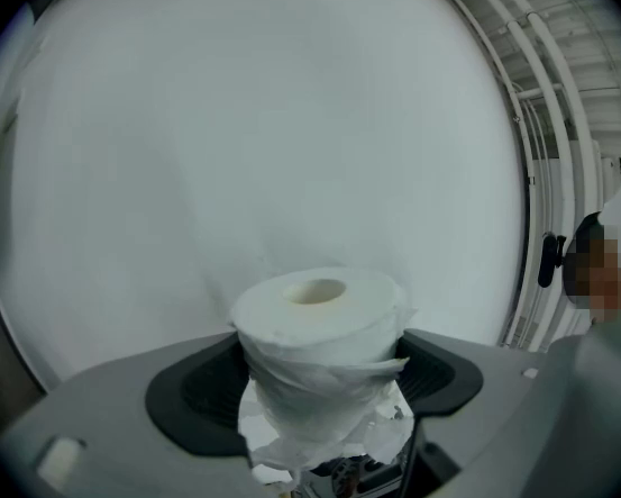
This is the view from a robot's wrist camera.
In terms of distance to the camera, between pixel (420, 147) and pixel (262, 216) the larger belongs to pixel (420, 147).
From where the picture was taken, pixel (294, 184) is about 9.3 inches away.
In camera coordinates, pixel (217, 197) has a depth of 8.3 inches.
Pixel (329, 182) sits 9.8 inches from the camera.
